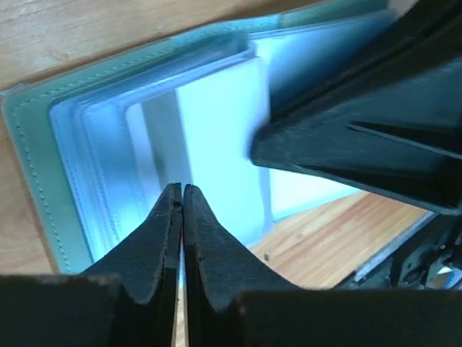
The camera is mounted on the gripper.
1. Locate a white card with one point. Answer in JSON.
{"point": [210, 132]}
